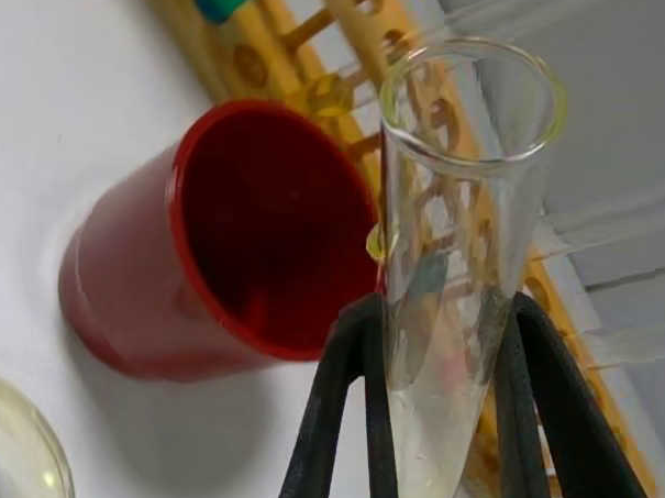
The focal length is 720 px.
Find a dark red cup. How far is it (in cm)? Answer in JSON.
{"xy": [180, 244], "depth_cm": 19.0}
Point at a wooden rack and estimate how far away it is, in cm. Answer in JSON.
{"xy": [254, 59], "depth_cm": 32.2}
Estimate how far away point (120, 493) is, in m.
0.26
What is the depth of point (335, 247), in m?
0.26
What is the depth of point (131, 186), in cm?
21.7
